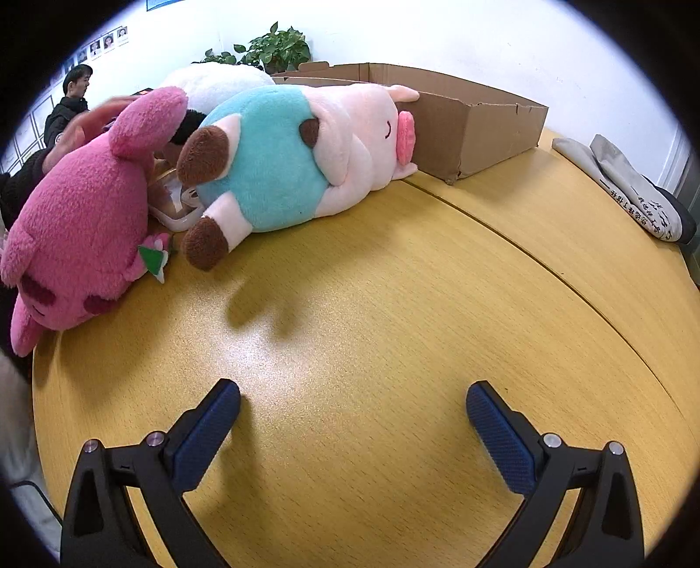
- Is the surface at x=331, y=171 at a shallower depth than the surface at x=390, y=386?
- no
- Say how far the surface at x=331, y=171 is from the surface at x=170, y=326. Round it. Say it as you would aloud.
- fourteen centimetres
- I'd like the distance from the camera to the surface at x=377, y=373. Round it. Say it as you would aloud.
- twelve centimetres
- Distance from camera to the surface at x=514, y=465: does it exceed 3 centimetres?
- yes
